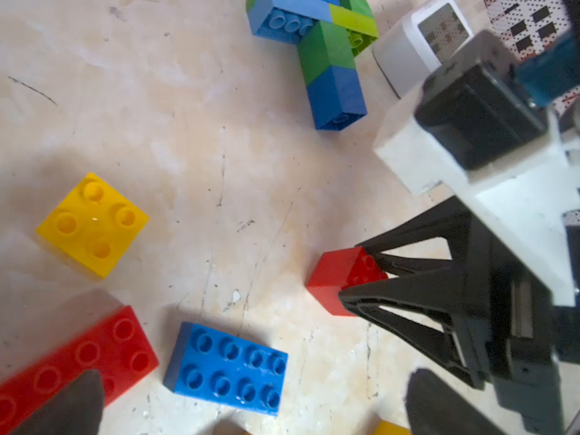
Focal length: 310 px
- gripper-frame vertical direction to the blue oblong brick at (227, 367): down
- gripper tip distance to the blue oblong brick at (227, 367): 7.9 cm
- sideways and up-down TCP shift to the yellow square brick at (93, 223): 6.7 cm left; 2.3 cm up
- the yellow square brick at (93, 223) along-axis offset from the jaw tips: 5.4 cm
